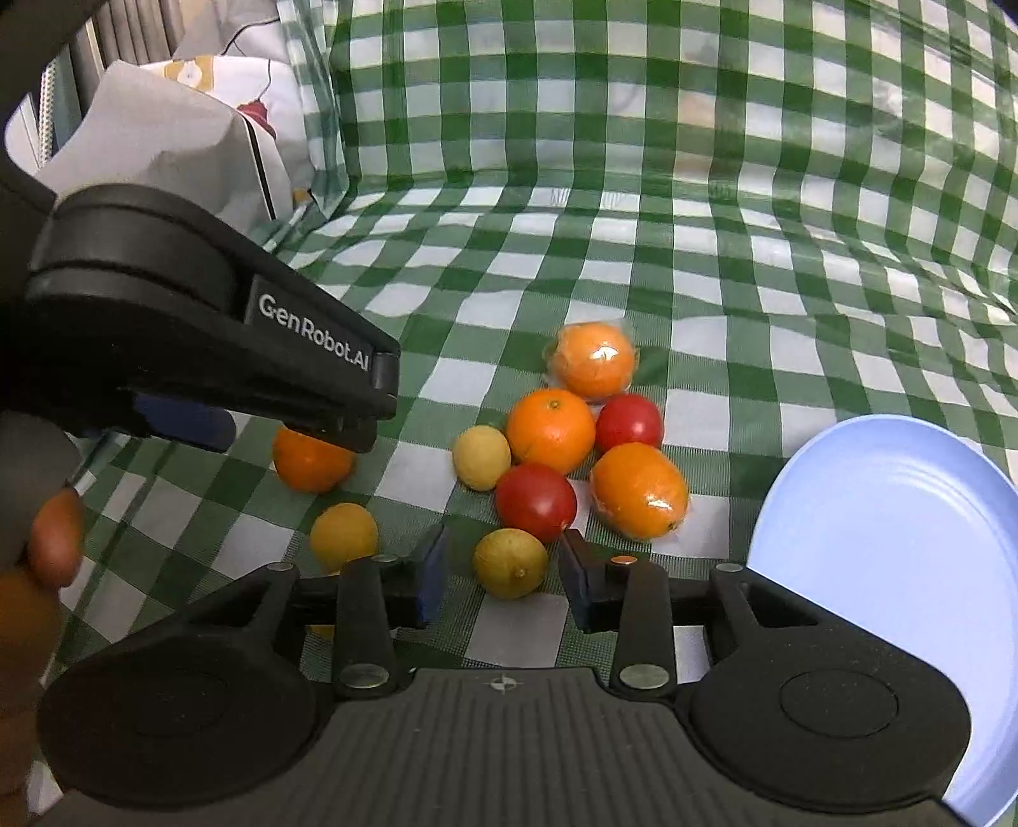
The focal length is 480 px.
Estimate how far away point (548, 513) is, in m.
0.18
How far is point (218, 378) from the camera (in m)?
0.08
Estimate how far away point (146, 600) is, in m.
0.16
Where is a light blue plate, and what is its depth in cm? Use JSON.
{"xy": [889, 523], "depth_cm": 16.1}
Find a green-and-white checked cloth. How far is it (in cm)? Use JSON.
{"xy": [782, 187], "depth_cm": 33.6}
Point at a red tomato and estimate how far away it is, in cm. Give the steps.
Location: (535, 500)
Edges: (498, 484), (575, 517)
Size in pixels = √((575 - 498)² + (517 - 484)²) = 84 px
Real size ≈ 3.3 cm
Distance from the camera = focal length · real size / size in pixels = 480 · 3.3 / 84 = 18.9 cm
